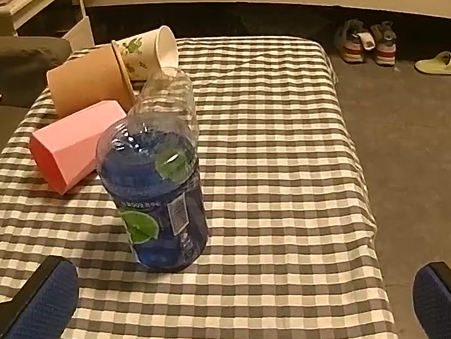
(1) In this image, is the blue bottle at pixel <144, 156> narrower than 2.8 cm? (Y/N)
Solution: N
(2) what depth is the blue bottle at pixel <144, 156> at
A rough figure will do.
Solution: 26 cm
(3) Find the distance between the pink cup at pixel <60, 146> and the camera. A rough figure will do.
Solution: 34 cm
